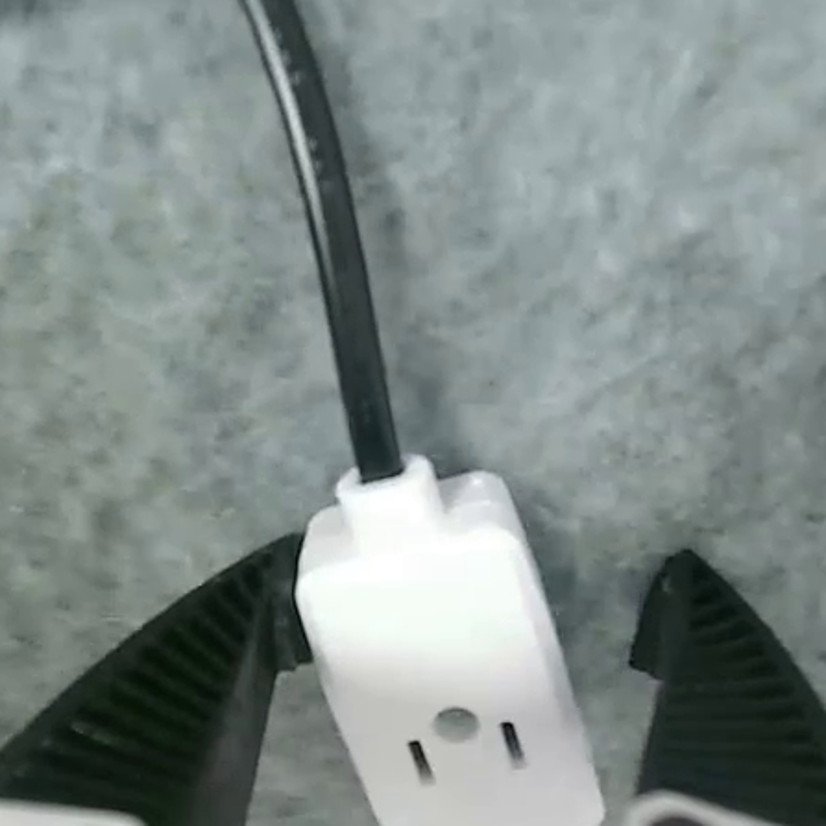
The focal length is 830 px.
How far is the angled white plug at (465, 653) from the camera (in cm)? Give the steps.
True span ≈ 3.7 cm
Edges: (327, 696), (553, 627)
Apparent span = √((553 - 327)² + (696 - 627)²) = 236 px
Distance from the camera = focal length × true span / apparent span = 830 × 3.7 / 236 = 13.0 cm
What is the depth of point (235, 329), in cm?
12.6
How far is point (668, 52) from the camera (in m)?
0.10
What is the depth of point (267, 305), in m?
0.12
